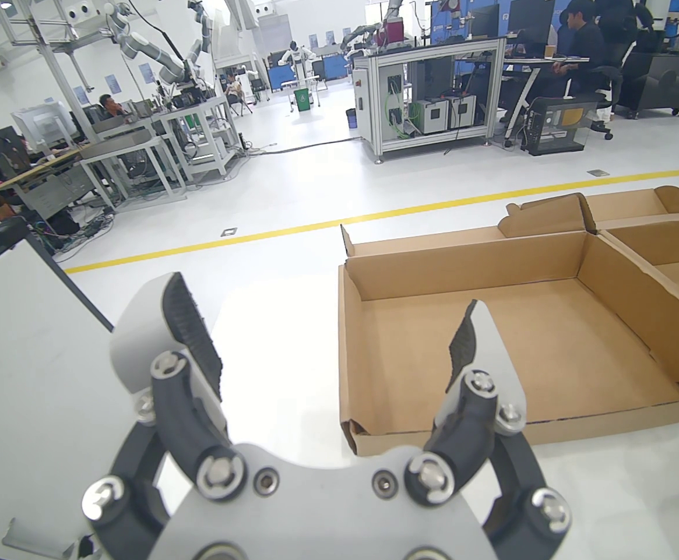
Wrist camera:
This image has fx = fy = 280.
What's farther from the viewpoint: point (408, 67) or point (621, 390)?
Point (408, 67).
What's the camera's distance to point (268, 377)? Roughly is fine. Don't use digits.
Thirty-three centimetres.
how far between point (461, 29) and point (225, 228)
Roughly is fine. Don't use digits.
Three hundred ten centimetres.
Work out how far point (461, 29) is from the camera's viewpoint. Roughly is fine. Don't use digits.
Two hundred seventy-eight centimetres.
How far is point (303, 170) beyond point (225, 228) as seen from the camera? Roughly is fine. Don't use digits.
Seventy-five centimetres.
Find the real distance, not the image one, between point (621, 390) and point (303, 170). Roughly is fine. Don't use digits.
Three hundred twenty-one centimetres.
